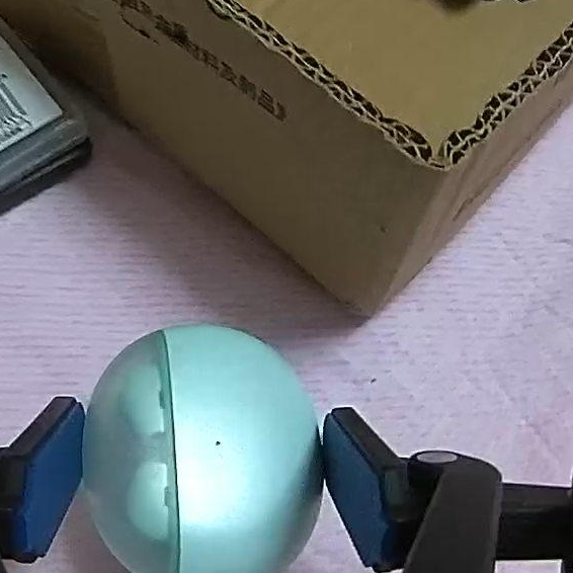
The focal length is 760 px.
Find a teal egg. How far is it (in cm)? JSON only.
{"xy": [200, 463], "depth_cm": 12.6}
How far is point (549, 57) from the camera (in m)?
0.151
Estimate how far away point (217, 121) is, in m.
0.182
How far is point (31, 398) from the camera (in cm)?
19.4
